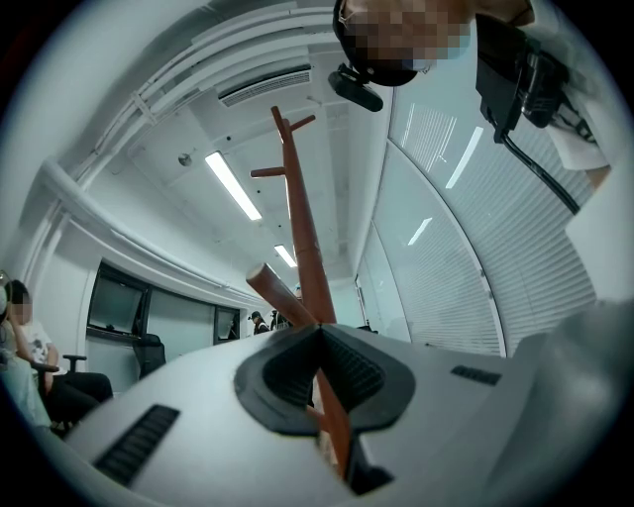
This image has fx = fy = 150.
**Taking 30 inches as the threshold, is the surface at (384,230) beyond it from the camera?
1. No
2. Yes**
2.

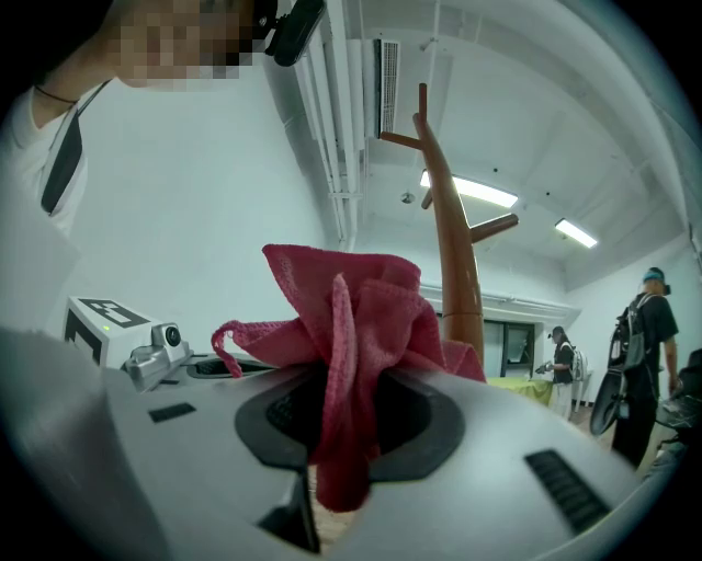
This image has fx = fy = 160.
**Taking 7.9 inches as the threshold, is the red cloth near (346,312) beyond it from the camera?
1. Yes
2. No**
2.

